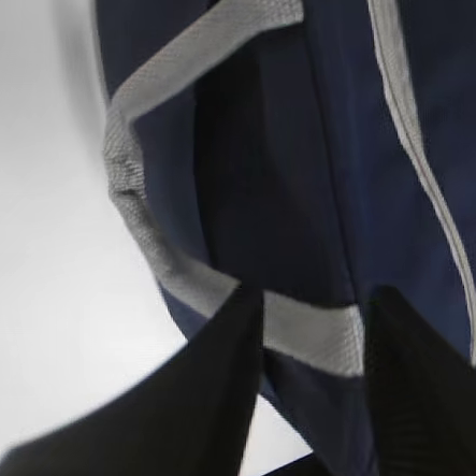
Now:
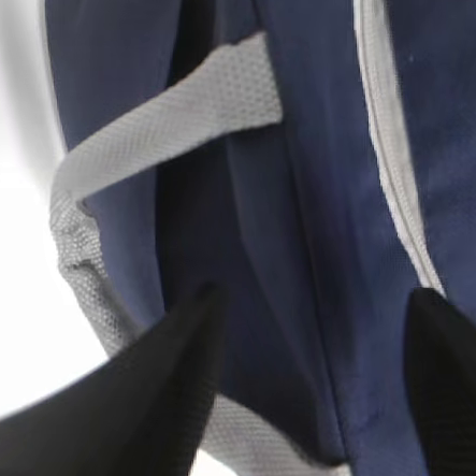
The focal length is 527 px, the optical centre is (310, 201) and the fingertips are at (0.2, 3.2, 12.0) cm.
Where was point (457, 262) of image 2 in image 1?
[452, 164]
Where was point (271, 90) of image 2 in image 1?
out of view
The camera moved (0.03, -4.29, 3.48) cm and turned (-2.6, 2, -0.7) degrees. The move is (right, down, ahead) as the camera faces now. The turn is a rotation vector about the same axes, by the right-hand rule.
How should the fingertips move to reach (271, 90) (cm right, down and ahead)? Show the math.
Match in image 1: out of view, so can't triangulate
Depth: about 11.2 cm
Right of the camera = (x - centre x) * depth / focal length = (271 - 310) * 11.2 / 527 = -0.8 cm
Down from the camera = (y - centre y) * depth / focal length = (90 - 201) * 11.2 / 527 = -2.4 cm
Offset = (right, down, depth) - fingertips = (-0.8, -2.4, 11.2) - (0.2, 3.2, 12.0) = (-1.0, -5.6, -0.8) cm
Is that point where the fingertips would close? no
